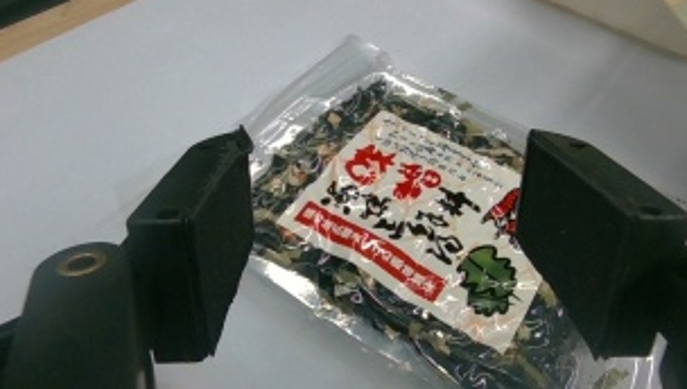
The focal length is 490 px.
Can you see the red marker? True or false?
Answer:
false
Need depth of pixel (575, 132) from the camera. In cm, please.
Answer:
29.8
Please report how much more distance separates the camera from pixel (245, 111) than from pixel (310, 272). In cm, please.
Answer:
8.7
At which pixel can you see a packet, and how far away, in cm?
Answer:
(410, 234), 23.3 cm
